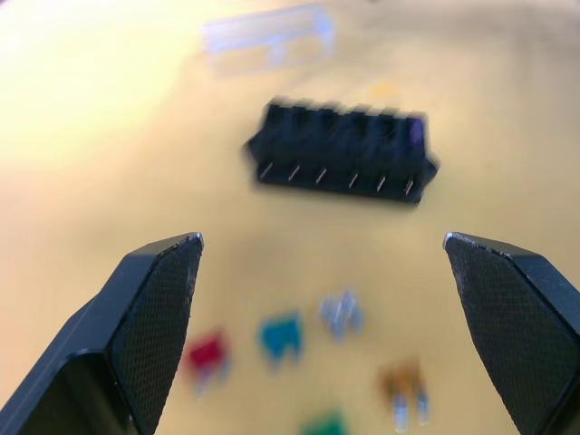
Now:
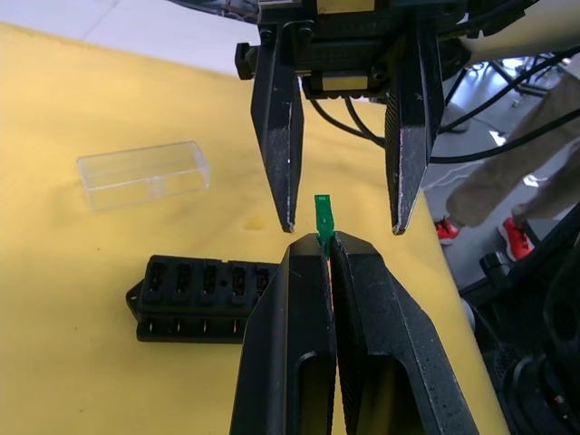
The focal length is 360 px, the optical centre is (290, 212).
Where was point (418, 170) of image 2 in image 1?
moved
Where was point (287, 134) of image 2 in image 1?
moved
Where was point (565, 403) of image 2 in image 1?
out of view
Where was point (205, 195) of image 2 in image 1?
[326, 60]
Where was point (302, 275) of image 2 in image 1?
on the gripper
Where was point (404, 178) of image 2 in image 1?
moved
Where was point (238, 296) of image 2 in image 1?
[357, 144]
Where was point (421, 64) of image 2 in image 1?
moved
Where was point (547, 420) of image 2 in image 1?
out of view
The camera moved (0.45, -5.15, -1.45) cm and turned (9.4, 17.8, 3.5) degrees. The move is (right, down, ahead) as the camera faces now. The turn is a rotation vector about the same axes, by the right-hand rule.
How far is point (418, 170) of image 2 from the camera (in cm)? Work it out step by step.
Match in image 1: it moved, so can't triangulate
Depth by eye ≈ 11.1 cm
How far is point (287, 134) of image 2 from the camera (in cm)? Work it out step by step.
Match in image 1: it moved, so can't triangulate
Depth by eye ≈ 11.9 cm
